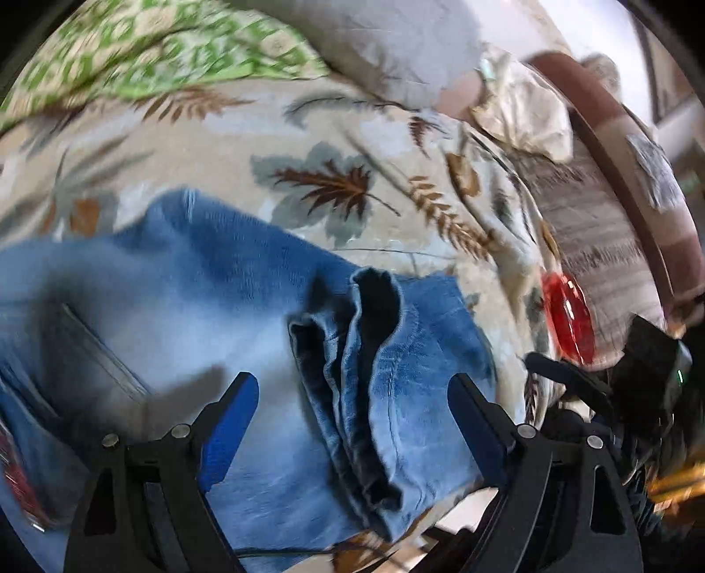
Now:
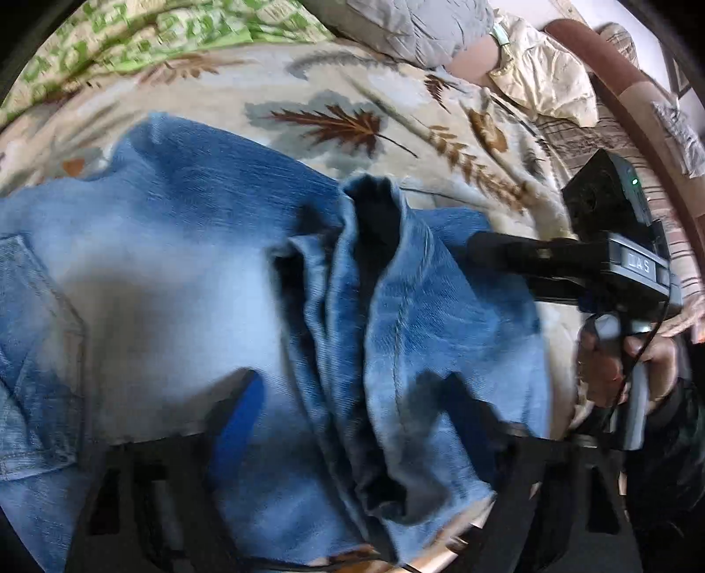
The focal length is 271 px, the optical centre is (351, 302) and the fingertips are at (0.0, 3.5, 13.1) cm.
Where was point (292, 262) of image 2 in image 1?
[310, 331]
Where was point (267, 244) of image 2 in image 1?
[286, 313]
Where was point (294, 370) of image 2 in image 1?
[314, 410]
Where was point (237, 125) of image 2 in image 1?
[245, 185]
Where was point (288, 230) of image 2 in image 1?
[302, 300]
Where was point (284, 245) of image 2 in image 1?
[303, 318]
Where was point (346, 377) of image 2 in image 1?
[352, 414]
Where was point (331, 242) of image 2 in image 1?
[343, 320]
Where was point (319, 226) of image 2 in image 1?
[326, 295]
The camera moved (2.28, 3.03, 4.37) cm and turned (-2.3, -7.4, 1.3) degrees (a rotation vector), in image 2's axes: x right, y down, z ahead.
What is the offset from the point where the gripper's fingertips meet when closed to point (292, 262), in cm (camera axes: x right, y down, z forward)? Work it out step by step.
Same point in image 1: (310, 331)
Lens distortion: small
Without the rotation = (310, 331) rotated by (2.3, 7.4, -1.3) degrees = (346, 320)
Shift in y = 320 - 262 = 58 px
Pixels from centre = 320 - 302 = 18 px
Depth = (focal length * move down - pixels from centre * move ahead) / shift = (271 * 3.03 - 18 * 4.37) / 58 = (821.13 - 78.66) / 58 = 742.47 / 58 = 12.8 cm
Right of the camera = (x - centre x) * depth / focal length = (292 - 351) * 12.8 / 271 = -2.8 cm
Down from the camera = (y - centre y) * depth / focal length = (262 - 302) * 12.8 / 271 = -1.9 cm
From the fingertips = (right, down, depth) - fingertips = (-2.8, -1.9, 12.8) - (0.0, 3.5, 13.1) = (-2.8, -5.4, -0.3) cm
Between the fingers? no
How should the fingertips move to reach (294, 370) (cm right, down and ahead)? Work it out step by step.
Same point in image 1: (314, 410)
Lens distortion: small
Without the rotation = (314, 410) rotated by (2.3, 7.4, -1.3) degrees = (352, 397)
Shift in x = 352 - 294 = 58 px
Pixels from centre = 352 - 351 = 1 px
Depth = (focal length * move right - pixels from centre * move ahead) / shift = (271 * 2.28 - 1 * 4.37) / 58 = (617.88 - 4.37) / 58 = 613.51 / 58 = 10.6 cm
Right of the camera: about -2.3 cm
Down from the camera: about 2.8 cm
From the fingertips = (right, down, depth) - fingertips = (-2.3, 2.8, 10.6) - (0.0, 3.5, 13.1) = (-2.3, -0.7, -2.5) cm
Between the fingers? maybe
